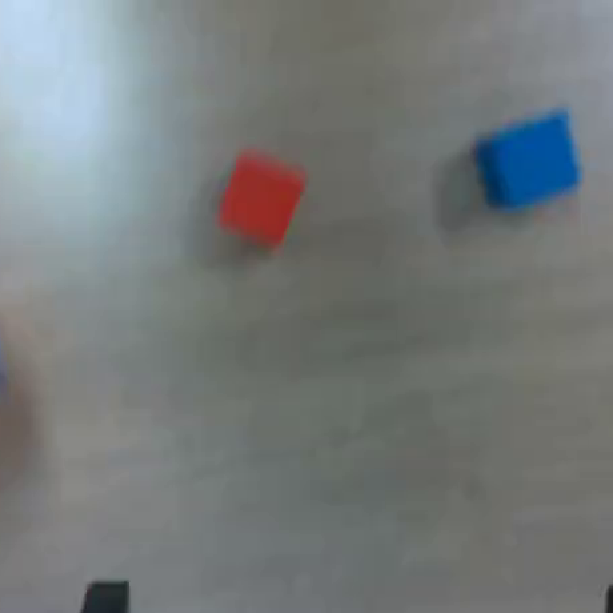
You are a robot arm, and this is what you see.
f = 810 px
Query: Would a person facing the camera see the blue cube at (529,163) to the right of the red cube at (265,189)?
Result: no
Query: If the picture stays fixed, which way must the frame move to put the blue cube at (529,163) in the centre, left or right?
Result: right
